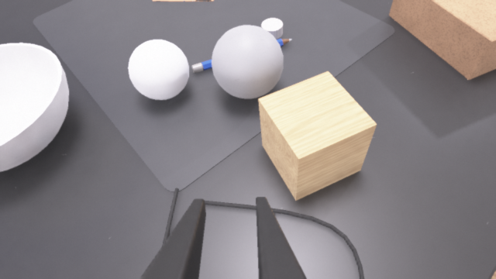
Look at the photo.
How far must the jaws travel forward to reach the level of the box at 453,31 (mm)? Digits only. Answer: 221
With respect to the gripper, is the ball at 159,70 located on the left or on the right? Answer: left
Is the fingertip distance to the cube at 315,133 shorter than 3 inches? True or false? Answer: False.
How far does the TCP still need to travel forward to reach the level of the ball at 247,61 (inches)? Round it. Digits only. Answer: 7
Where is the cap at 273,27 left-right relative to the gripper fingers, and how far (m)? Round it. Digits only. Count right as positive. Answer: +0.04
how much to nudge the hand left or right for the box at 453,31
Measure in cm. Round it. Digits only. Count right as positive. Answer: +20
